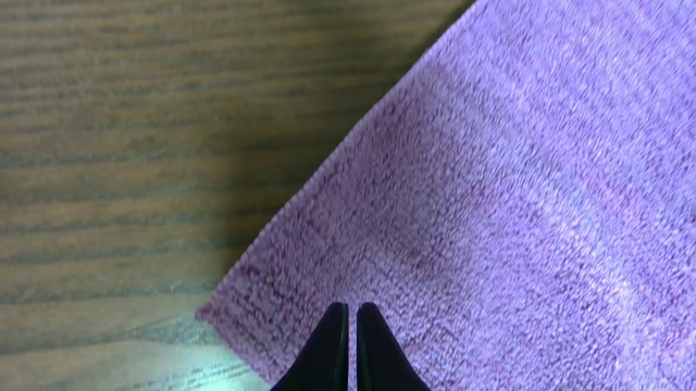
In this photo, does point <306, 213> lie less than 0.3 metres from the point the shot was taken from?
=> yes
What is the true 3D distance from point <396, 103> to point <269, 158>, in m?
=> 0.051
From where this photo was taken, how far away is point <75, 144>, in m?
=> 0.118
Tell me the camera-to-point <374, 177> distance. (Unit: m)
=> 0.130
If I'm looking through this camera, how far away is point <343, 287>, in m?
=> 0.126
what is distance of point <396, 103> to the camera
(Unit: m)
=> 0.131
